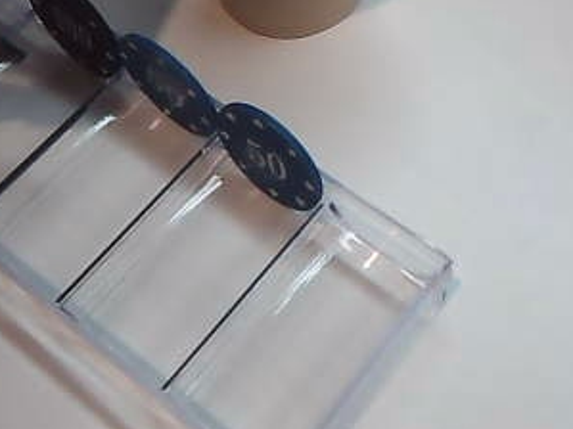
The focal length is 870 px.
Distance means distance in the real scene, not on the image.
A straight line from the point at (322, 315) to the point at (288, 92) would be 7.7cm long.
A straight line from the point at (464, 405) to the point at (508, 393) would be 1.2cm long.
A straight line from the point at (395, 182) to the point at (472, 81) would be 4.4cm long.
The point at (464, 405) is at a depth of 23.2cm.
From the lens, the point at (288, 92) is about 28.3cm away.
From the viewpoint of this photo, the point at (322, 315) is 24.8cm away.
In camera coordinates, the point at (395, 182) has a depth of 26.3cm.
